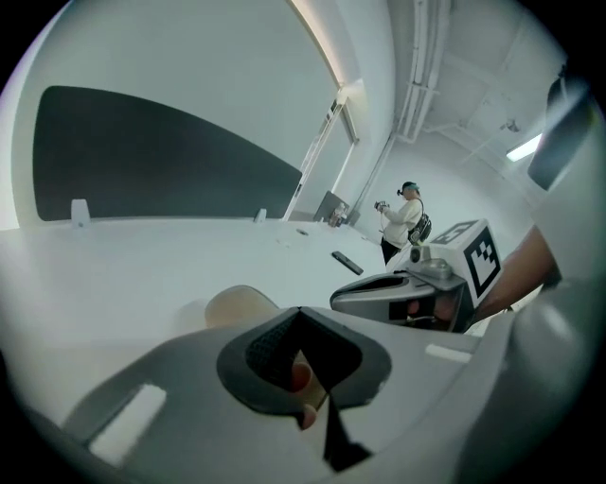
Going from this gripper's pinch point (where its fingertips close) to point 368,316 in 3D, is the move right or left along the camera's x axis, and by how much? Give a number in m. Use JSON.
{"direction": "right", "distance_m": 0.059}

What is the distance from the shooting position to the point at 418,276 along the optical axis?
13.1 centimetres

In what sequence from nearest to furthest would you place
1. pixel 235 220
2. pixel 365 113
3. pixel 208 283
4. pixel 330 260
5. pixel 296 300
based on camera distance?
pixel 208 283
pixel 296 300
pixel 235 220
pixel 330 260
pixel 365 113

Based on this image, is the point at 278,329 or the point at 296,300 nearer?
the point at 278,329

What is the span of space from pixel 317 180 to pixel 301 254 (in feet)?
3.176

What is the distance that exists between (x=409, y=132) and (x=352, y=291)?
350.0 cm

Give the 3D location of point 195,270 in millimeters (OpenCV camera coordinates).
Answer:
(-189, 57, 221)

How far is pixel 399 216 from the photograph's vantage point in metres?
1.526

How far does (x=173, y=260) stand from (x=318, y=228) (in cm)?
82.3

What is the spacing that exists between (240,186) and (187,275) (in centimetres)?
30.8

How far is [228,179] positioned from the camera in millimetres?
364

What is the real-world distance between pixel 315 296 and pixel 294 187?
480 mm

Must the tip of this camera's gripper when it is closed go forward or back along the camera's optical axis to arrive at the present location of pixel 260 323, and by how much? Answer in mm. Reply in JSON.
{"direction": "back", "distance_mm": 31}

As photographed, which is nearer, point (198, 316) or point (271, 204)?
point (198, 316)

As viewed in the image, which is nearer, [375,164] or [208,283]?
[208,283]

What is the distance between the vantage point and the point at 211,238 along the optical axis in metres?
0.322

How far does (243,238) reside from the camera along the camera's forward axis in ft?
1.303

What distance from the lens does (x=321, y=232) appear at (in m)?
0.887

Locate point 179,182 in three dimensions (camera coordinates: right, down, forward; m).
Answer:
(-0.282, -0.131, 0.262)

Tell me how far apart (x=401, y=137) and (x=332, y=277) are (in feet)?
10.942

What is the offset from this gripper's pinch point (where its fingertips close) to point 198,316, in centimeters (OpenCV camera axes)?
(-14.2, 4.8, 4.1)

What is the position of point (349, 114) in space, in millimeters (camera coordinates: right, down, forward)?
(447, -1138, 1029)

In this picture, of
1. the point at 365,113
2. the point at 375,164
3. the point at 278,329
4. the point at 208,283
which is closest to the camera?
the point at 278,329

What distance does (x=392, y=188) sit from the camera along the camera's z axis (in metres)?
2.503

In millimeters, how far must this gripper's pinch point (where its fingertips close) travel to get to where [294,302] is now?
181

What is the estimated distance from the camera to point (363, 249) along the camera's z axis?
1.045 meters

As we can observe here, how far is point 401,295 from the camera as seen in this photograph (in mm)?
113
